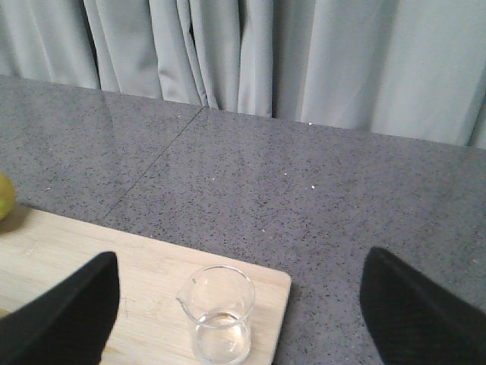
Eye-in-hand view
From the fingertips, how far forward (along the gripper axis) is the wooden board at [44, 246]? No need to be exact. 21 centimetres.
Camera view: the wooden board left or right of the gripper? Left.
tcp to the lemon along the approach axis, how far
No need to be exact. 24 centimetres.
What is the lateral distance, with direction, from the gripper tips to the lemon? No need to be exact. 23 centimetres left.
